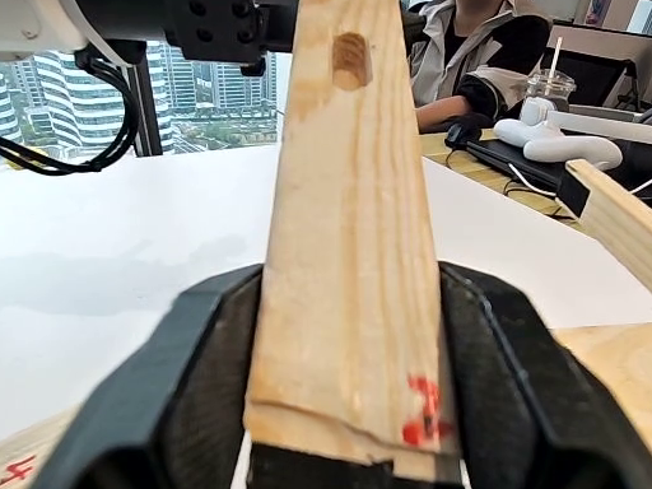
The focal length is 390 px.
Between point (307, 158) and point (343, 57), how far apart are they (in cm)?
4.9

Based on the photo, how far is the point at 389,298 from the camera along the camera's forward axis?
8.3 cm

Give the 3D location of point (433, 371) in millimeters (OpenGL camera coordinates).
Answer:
(21, -25, -75)

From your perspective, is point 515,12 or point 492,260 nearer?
point 492,260

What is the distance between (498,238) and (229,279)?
15.89 inches

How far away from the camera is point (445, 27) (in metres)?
1.049

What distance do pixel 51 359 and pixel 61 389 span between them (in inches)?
1.12

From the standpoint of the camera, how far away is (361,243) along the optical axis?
0.091 meters

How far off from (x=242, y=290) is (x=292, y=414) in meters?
0.026

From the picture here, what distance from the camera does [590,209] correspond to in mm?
176

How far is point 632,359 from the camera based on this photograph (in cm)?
25.0

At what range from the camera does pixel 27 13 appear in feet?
0.546

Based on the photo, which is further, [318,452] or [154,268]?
[154,268]

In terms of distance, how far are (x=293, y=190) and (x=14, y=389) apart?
0.802 feet

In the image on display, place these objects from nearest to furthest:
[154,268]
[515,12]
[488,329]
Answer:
[488,329] < [154,268] < [515,12]

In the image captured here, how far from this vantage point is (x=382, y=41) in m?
0.130

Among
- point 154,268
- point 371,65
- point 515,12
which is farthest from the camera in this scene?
point 515,12

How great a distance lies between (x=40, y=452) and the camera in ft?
0.622

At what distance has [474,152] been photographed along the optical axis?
2.200 ft

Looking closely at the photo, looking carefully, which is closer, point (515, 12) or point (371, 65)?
point (371, 65)

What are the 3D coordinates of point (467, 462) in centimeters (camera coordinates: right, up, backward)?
(2.6, -4.0, -6.9)

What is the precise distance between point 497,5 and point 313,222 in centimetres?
116.3

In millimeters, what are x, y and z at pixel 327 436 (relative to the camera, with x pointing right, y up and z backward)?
(0, -35, -70)
